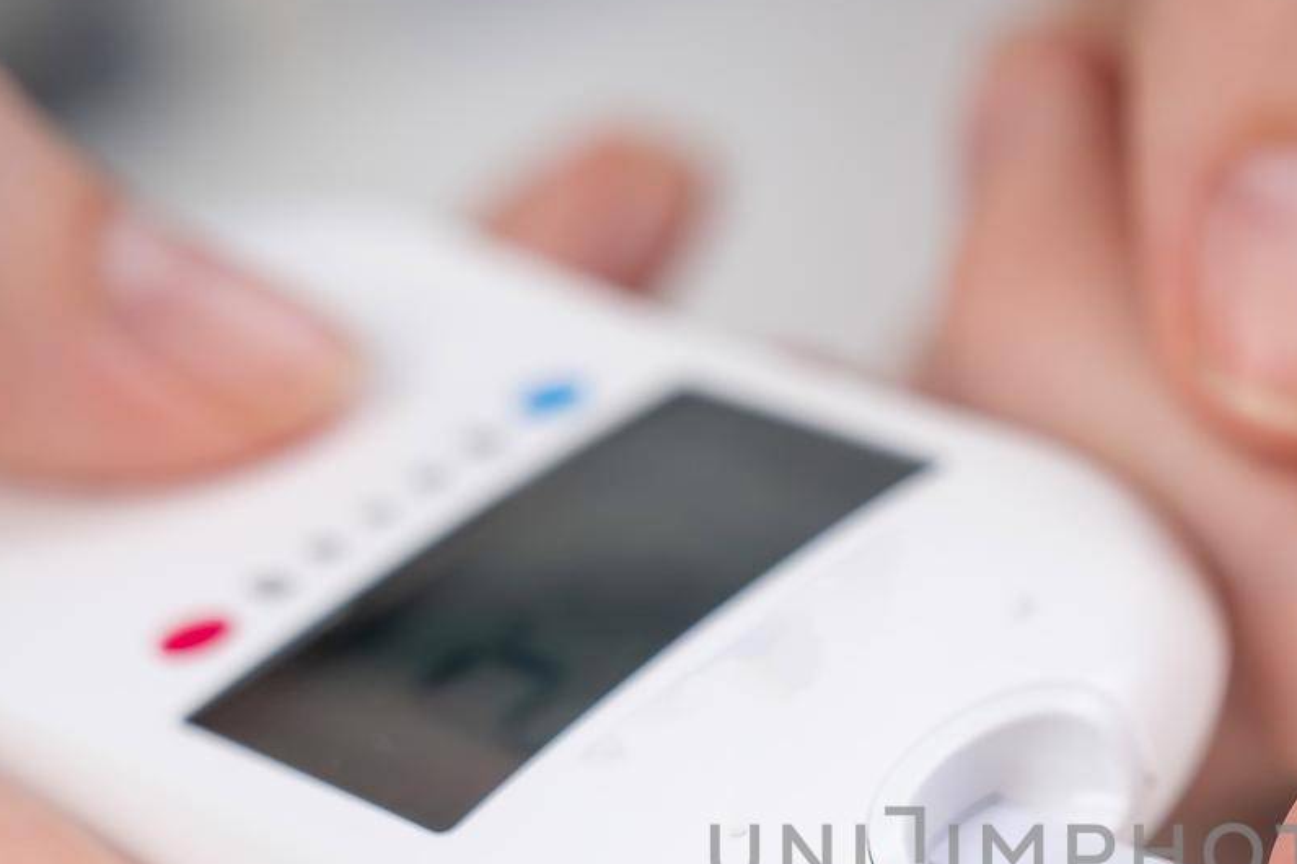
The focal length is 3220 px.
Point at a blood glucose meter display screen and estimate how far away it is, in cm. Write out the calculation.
Pixel: (548, 607)
Edges: (277, 757), (844, 439)
Span in the image = √((844 − 277)² + (757 − 439)²) = 650 px
Physical span ≈ 3.6 cm
Distance = focal length × physical span / span in the image = 3220 × 3.6 / 650 = 17.8 cm
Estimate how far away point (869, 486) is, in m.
0.18
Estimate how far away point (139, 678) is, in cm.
17.5
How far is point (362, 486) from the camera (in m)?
0.19
